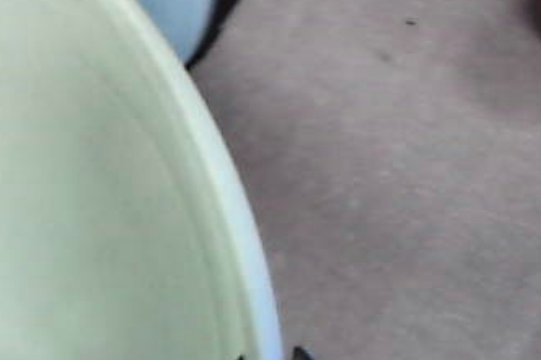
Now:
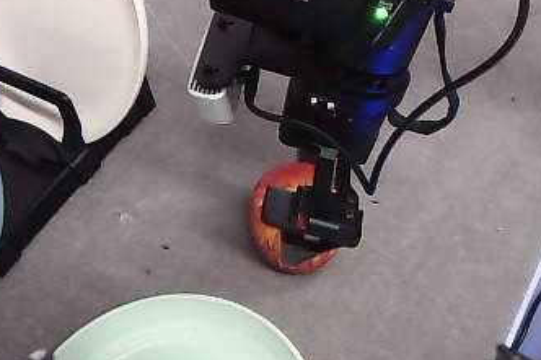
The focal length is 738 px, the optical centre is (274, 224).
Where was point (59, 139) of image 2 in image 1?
out of view
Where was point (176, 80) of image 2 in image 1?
out of view
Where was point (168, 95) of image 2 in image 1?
out of view
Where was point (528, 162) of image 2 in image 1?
out of view
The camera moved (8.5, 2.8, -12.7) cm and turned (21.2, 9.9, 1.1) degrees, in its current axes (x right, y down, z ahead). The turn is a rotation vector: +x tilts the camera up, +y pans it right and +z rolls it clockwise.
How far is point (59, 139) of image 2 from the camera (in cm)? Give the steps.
Same point in image 1: out of view, so can't triangulate
Depth ≈ 61.4 cm
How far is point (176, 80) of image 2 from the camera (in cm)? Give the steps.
Same point in image 1: out of view, so can't triangulate
Depth ≈ 67.2 cm
